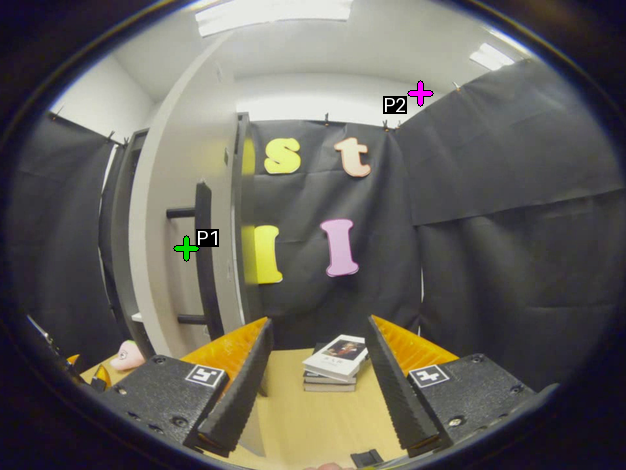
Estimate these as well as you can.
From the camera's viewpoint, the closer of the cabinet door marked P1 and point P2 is the cabinet door marked P1.
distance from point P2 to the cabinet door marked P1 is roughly sixty-nine inches
